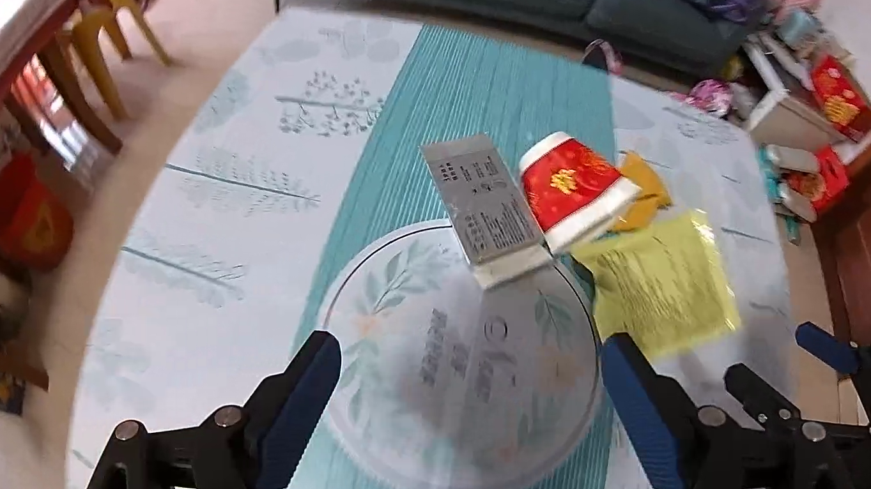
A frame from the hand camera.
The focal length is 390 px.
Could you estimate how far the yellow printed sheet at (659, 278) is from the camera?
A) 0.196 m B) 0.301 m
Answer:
B
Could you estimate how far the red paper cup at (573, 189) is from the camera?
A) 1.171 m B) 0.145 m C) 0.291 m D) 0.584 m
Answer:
C
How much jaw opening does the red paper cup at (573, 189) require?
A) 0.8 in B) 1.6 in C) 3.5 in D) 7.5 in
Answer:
C
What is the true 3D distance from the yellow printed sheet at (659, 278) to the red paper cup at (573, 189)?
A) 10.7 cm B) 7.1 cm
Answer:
A
